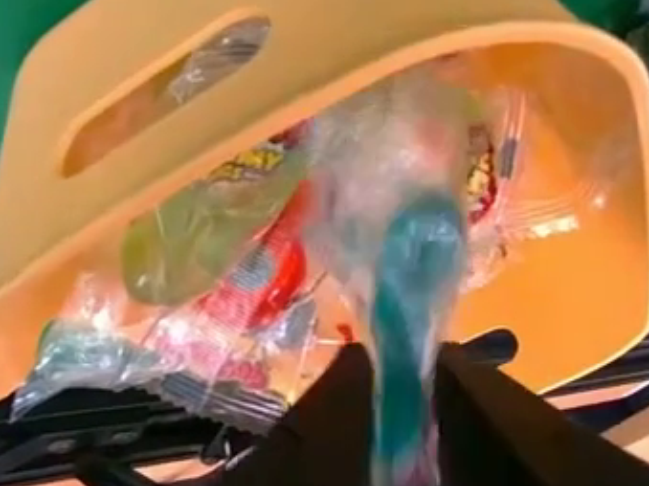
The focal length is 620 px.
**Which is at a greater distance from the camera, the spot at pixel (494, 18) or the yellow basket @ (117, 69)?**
the yellow basket @ (117, 69)

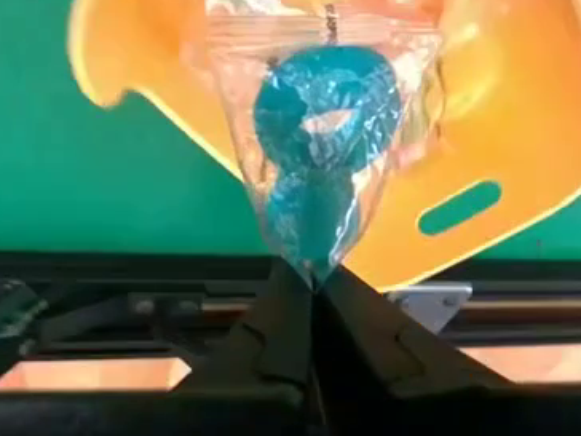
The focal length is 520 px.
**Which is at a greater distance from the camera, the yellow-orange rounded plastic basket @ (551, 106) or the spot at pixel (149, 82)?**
the yellow-orange rounded plastic basket @ (551, 106)

